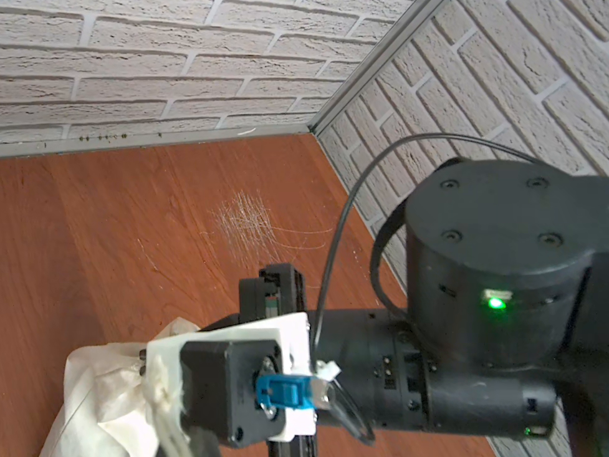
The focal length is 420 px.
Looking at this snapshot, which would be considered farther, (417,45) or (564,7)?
(417,45)

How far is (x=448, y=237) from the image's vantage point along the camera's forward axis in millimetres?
179

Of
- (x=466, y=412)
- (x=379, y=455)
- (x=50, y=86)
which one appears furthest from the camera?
(x=379, y=455)

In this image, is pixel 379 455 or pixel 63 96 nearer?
pixel 63 96

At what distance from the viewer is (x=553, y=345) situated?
202 mm

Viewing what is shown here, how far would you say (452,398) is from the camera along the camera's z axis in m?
0.224

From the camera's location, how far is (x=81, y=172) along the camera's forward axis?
1.885 feet

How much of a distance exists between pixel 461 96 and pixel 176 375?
2.590 feet

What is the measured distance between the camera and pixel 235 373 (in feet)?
0.471

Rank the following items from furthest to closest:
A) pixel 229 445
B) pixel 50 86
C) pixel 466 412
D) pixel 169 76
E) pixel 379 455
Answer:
pixel 379 455 → pixel 169 76 → pixel 50 86 → pixel 466 412 → pixel 229 445

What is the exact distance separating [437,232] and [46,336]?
465mm

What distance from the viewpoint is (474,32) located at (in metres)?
0.796

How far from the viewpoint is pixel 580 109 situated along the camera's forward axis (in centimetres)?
72.8

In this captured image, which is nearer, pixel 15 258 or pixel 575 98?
pixel 15 258

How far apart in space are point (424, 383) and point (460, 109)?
2.285ft

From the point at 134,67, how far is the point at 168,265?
28.2 cm

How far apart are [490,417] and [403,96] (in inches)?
29.54

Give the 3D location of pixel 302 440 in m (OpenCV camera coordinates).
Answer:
(-0.004, 0.098, 0.220)

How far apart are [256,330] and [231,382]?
0.023 metres

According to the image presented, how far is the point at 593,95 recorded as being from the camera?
2.350 ft

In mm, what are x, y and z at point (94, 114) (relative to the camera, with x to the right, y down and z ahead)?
(-329, -168, 598)

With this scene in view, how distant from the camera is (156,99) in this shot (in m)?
0.656

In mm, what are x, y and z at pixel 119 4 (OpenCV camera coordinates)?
(-226, -259, 469)
